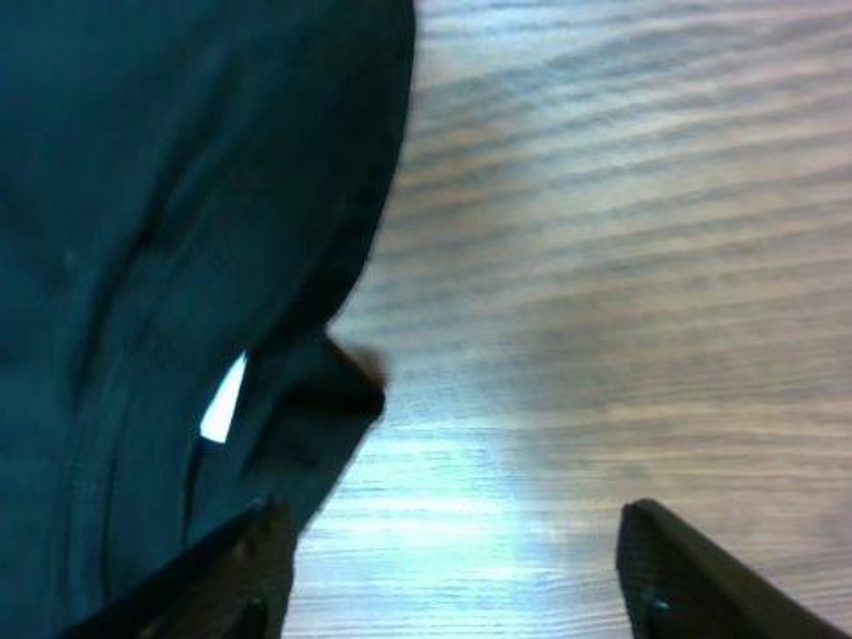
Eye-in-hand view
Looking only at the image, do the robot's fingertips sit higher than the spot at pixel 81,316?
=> No.
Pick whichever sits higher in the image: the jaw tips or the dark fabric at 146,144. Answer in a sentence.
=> In the image, the dark fabric at 146,144 appears higher than the jaw tips.
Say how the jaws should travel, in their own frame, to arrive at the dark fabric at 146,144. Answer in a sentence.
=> The fingertips will meet the dark fabric at 146,144 after a gripper-frame move of 9.1 centimetres left, 4.8 centimetres up and 10.0 centimetres forward.
